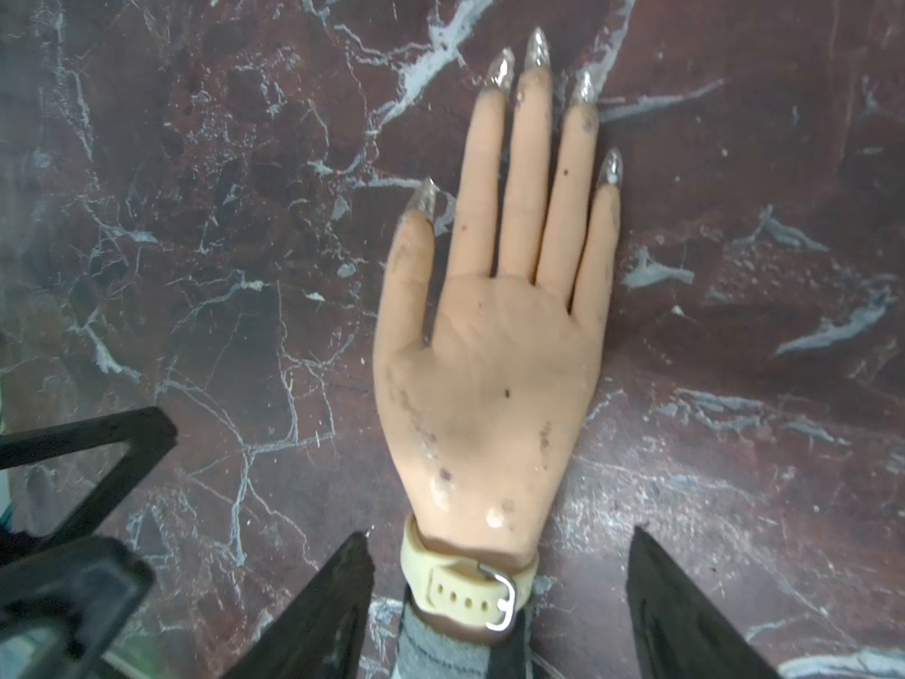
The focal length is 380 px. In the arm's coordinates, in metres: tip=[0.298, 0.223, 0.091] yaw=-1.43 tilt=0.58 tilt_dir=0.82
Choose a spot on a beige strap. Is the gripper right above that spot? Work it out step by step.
Beige strap: at (458, 588)
Where the gripper would land: (549, 479)
Error right in the image ≈ -0.028 m
Error up in the image ≈ -0.033 m
Image right, in the arm's axes = (cos(yaw), sin(yaw)) = (cos(-1.43), sin(-1.43)) = (0.140, -0.990)
Image up, in the arm's axes = (-sin(yaw), cos(yaw)) = (0.990, 0.140)
Move = error right · image right + error up · image up = -0.028 · (0.140, -0.990) + (-0.033) · (0.990, 0.140) = (-0.037, 0.023) m
Target = tip + move = (0.298, 0.223) + (-0.037, 0.023) = (0.261, 0.246) m
Length of the move = √((-0.037)² + 0.023²) = 0.044 m
Lined up (within 0.02 m)? 0.044 ≥ 0.02, so no
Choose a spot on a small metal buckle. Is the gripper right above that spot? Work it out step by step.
Small metal buckle: at (507, 604)
Where the gripper would land: (549, 479)
Error right in the image ≈ -0.013 m
Error up in the image ≈ -0.040 m
Image right, in the arm's axes = (cos(yaw), sin(yaw)) = (cos(-1.43), sin(-1.43)) = (0.140, -0.990)
Image up, in the arm's axes = (-sin(yaw), cos(yaw)) = (0.990, 0.140)
Move = error right · image right + error up · image up = -0.013 · (0.140, -0.990) + (-0.040) · (0.990, 0.140) = (-0.041, 0.007) m
Target = tip + move = (0.298, 0.223) + (-0.041, 0.007) = (0.257, 0.230) m
Length of the move = √((-0.041)² + 0.007²) = 0.042 m
Lined up (within 0.02 m)? 0.042 ≥ 0.02, so no
